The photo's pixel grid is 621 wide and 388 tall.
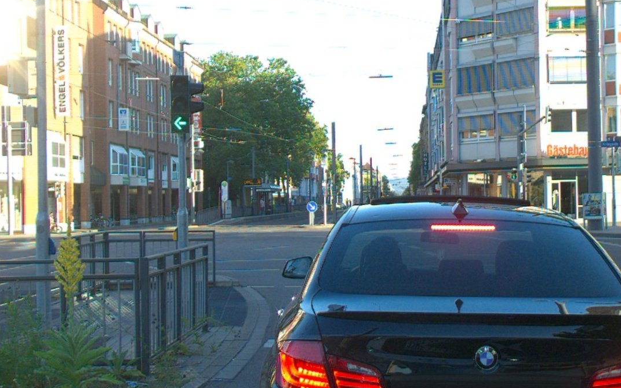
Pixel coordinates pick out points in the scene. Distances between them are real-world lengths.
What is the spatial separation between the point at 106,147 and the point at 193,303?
68176 mm

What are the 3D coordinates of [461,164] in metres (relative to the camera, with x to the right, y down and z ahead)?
(9.73, -1.81, 59.70)

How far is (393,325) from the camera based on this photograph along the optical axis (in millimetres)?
3385

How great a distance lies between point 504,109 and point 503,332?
55857 mm

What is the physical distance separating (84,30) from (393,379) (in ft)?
232

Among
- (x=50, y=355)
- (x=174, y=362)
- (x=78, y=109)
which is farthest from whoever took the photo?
(x=78, y=109)

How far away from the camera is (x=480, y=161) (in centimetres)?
5888

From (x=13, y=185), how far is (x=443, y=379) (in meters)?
67.3

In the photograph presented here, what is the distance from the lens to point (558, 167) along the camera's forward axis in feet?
184

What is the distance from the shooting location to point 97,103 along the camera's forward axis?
76074 millimetres

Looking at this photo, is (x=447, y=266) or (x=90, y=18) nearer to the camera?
(x=447, y=266)

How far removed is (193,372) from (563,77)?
2019 inches

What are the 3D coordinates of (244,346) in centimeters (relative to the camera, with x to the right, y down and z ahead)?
(-65, 144, 935)

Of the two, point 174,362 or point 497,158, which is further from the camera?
point 497,158

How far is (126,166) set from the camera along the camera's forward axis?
79003 millimetres

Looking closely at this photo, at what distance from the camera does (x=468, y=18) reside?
59737mm

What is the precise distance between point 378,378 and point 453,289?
549 mm

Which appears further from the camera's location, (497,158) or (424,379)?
(497,158)

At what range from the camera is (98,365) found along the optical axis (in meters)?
7.59

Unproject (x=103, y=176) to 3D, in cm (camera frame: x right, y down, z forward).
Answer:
(-1638, -133, 7536)

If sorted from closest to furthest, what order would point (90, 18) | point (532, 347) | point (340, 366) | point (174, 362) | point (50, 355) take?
point (532, 347) < point (340, 366) < point (50, 355) < point (174, 362) < point (90, 18)

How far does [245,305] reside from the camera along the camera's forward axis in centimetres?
1298

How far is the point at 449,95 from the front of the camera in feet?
233
